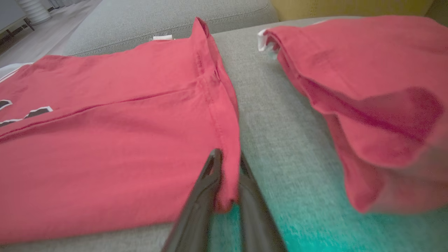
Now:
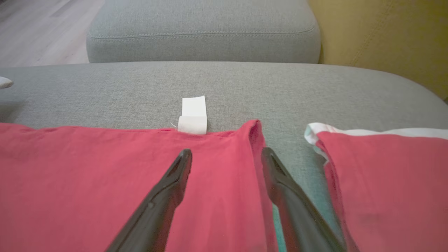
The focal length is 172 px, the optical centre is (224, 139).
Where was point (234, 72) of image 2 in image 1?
hidden
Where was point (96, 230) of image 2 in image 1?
[61, 158]
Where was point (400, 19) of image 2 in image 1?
out of view
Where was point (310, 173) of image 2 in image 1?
[271, 79]
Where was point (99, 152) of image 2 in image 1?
[66, 107]
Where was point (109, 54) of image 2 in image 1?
hidden
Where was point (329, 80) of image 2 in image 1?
[282, 25]
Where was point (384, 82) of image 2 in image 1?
[335, 18]
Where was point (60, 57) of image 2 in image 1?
hidden
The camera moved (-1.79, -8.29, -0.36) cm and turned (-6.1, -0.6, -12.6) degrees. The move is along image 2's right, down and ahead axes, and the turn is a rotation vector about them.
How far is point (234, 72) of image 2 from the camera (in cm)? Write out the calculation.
In image 1: hidden, so can't triangulate
Depth by eye ≈ 22.9 cm
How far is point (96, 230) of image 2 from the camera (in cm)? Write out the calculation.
In image 1: (61, 158)
Lens distortion: too large to triangulate
Depth by eye ≈ 11.2 cm
